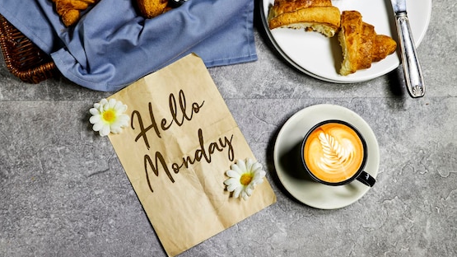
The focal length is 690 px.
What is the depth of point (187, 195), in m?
0.918
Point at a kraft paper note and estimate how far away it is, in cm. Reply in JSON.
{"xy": [184, 155], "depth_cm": 92.4}
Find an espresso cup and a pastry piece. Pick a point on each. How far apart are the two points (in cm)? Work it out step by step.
Espresso cup: at (335, 154), depth ~ 85.5 cm
Pastry piece: at (305, 14), depth ~ 87.4 cm
Difference across the image ~ 17.9 cm
Depth difference = 87.4 - 85.5 = 1.9 cm
Total distance = sqrt(difference across the image**2 + depth difference**2) = sqrt(17.9**2 + 1.9**2) = 18.0 cm
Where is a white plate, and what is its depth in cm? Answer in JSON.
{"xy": [296, 167], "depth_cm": 90.8}
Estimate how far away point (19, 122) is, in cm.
95.4
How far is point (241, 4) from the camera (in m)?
0.884
